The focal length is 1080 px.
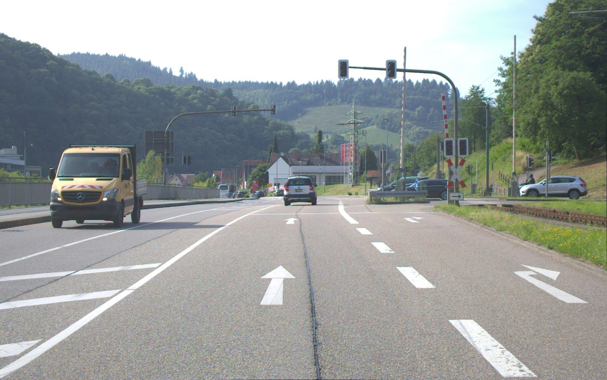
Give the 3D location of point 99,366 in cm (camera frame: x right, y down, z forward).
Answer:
(-154, 137, 828)

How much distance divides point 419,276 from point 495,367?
7.03 metres

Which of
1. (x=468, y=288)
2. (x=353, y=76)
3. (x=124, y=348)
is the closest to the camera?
(x=124, y=348)

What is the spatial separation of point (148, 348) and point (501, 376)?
298 cm

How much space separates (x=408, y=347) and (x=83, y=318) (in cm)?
351

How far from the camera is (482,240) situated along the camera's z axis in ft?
73.9

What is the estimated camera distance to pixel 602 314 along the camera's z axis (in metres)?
11.2

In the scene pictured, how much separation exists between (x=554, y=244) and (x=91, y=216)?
1541 centimetres

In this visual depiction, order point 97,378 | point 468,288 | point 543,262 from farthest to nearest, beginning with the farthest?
point 543,262 > point 468,288 > point 97,378

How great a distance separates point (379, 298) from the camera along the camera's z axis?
1263cm

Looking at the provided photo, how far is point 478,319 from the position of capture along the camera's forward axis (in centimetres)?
1085

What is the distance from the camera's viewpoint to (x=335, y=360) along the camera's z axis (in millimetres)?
8583

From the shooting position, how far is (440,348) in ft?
29.8

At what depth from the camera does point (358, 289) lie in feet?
44.4

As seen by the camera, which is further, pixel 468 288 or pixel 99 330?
pixel 468 288

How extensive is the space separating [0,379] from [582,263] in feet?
37.1

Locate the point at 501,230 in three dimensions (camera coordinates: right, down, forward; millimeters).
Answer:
(4802, 1049, 26053)

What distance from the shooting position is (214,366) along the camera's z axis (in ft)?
27.2

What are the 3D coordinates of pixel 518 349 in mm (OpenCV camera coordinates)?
(1836, 1369, 9145)

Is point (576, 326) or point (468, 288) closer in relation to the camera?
point (576, 326)

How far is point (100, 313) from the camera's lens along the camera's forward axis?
36.8ft

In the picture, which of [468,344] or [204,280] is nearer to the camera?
[468,344]

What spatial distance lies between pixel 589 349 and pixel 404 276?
20.7ft
